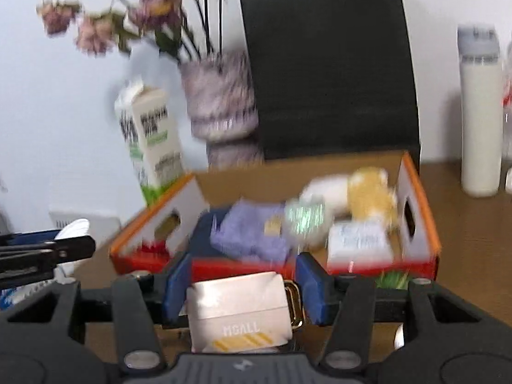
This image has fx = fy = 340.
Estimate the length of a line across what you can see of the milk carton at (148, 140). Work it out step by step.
Physical size: about 8.9 cm
Endpoints: (128, 147), (176, 131)
Apparent size = sqrt((176 - 128)^2 + (147 - 131)^2) = 51 px
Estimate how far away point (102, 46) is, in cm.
47.7
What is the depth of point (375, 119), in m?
0.470
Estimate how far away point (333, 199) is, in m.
0.415
